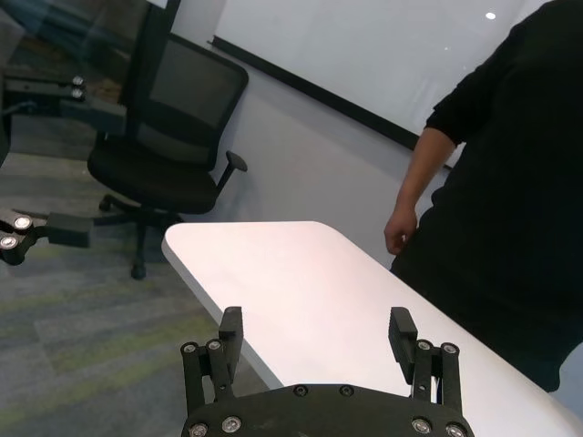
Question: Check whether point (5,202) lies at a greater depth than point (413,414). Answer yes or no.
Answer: Yes

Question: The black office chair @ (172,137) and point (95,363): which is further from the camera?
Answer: The black office chair @ (172,137)

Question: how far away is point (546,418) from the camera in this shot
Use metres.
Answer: 0.464 meters

